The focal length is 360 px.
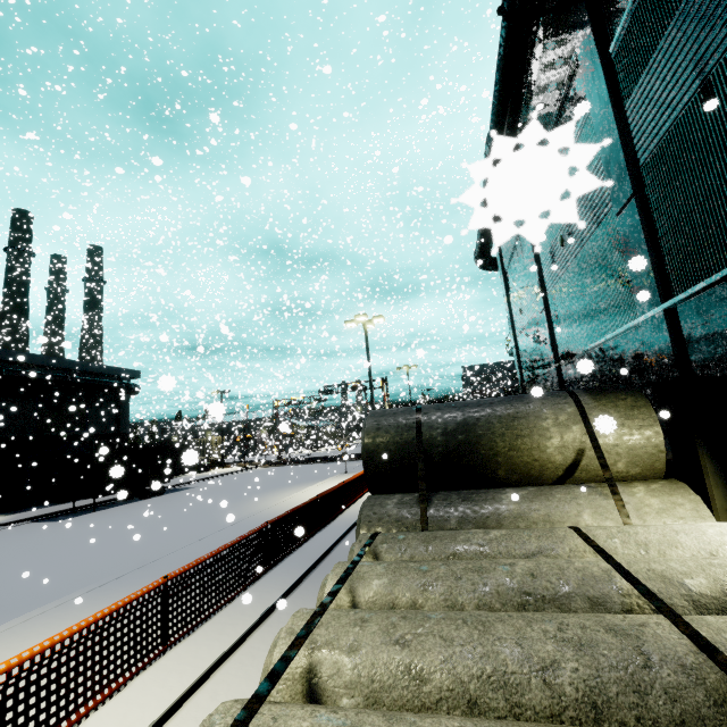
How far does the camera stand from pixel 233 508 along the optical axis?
19.2 m

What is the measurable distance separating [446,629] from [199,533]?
14669 millimetres

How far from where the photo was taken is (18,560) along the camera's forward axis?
42.5 feet

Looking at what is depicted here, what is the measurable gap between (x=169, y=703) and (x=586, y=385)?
13.0 meters

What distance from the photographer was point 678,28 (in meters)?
6.00

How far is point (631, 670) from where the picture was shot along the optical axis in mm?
2133

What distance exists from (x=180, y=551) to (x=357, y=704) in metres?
11.1

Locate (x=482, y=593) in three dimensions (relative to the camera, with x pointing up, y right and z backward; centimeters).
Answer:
(-210, 108, -331)

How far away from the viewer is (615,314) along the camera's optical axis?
955 cm

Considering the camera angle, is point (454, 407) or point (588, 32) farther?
point (588, 32)

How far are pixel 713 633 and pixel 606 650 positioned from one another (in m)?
0.67

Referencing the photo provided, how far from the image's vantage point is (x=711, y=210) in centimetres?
583

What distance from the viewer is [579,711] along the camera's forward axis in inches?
81.0

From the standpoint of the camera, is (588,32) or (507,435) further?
(588,32)

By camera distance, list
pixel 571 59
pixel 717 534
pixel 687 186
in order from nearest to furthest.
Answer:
pixel 717 534, pixel 687 186, pixel 571 59

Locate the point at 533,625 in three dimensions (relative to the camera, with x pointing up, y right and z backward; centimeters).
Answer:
(-181, 117, -251)

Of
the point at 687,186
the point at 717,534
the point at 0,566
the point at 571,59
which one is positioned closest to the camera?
the point at 717,534

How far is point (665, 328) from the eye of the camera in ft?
23.4

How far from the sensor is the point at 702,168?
5898mm

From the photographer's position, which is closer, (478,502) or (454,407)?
(478,502)

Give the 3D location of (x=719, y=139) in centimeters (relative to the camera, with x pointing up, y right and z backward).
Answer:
(338, 537, -548)

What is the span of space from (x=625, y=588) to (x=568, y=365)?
12.2m

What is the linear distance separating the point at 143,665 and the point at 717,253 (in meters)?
10.8
